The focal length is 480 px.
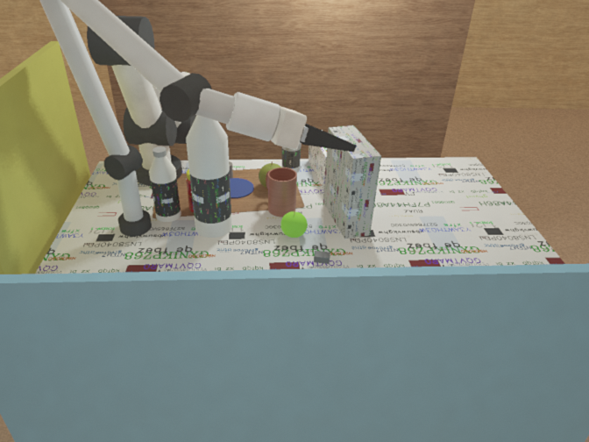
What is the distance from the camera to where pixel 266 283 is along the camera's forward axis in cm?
73.7

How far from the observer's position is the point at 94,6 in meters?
0.78

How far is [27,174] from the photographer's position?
3.448 feet

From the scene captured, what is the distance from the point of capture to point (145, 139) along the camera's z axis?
1.25 m

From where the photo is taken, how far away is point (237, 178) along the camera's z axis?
4.407ft

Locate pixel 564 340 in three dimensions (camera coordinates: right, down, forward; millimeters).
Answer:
(466, 207, 856)

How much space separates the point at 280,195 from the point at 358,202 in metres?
0.20

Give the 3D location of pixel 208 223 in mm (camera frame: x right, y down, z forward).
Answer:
(-197, 5, 1097)

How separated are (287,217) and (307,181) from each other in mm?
271

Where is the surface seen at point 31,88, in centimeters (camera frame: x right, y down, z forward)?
(-59.8, -30.2, 107.4)

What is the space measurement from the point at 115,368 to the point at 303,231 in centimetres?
49.4

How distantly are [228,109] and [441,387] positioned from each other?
632mm

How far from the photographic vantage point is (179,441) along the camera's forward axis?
957mm

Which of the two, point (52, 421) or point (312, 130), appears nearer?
point (312, 130)

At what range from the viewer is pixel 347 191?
1072 millimetres

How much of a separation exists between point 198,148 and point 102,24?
11.86 inches

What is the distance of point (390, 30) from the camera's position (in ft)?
5.08

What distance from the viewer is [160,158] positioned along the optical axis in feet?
3.57

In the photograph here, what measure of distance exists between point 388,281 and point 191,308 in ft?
1.02
